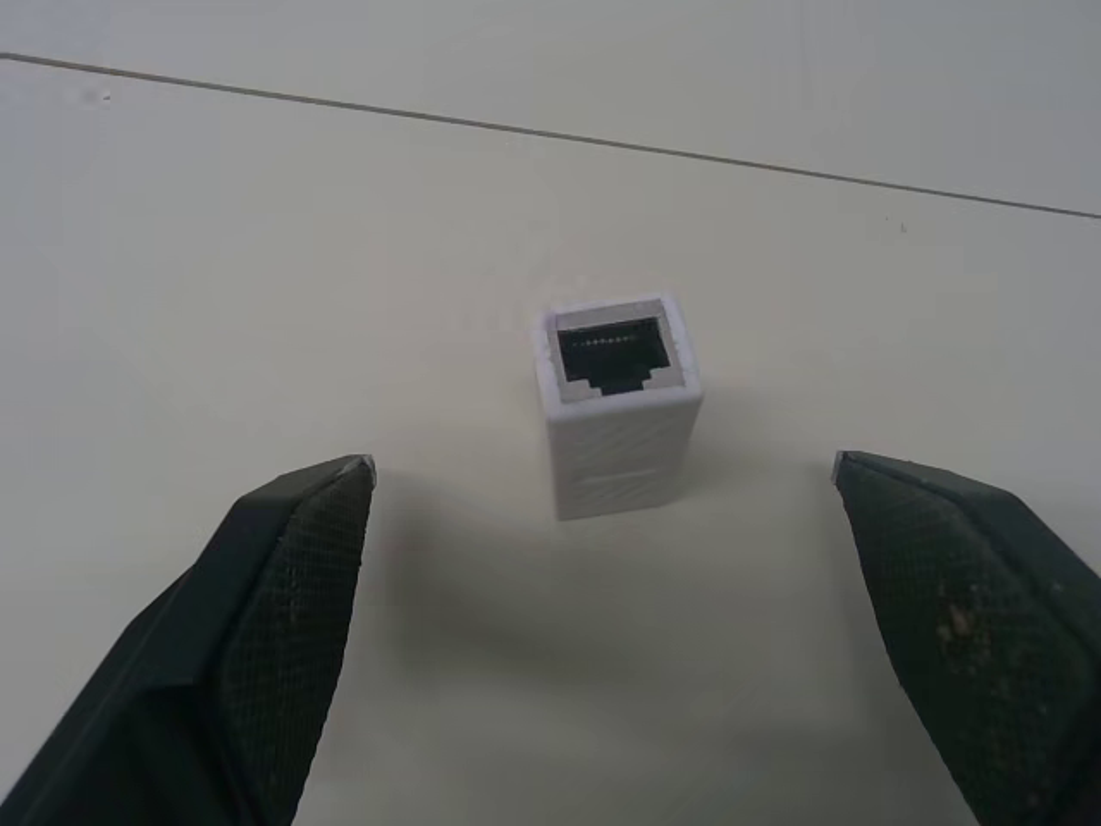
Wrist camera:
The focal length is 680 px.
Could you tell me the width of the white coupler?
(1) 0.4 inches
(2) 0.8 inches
(2) 0.8 inches
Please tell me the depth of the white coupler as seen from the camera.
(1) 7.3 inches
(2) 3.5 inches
(2) 3.5 inches
